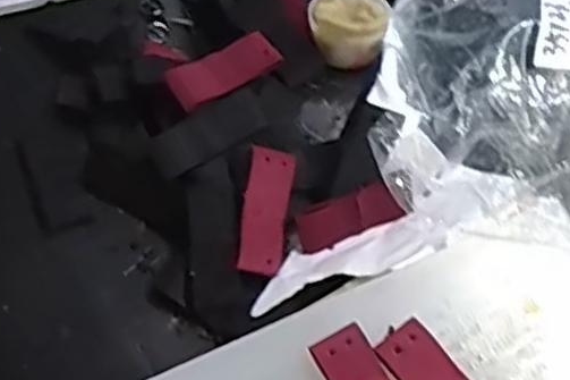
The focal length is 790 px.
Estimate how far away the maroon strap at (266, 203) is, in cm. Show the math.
Endpoints: (273, 149), (256, 274)
True size ≈ 6.7 cm
Size in the image = sqrt((273 - 256)^2 + (274 - 149)^2) = 126 px
Depth = focal length * true size / size in the image = 790 * 6.7 / 126 = 42.0 cm
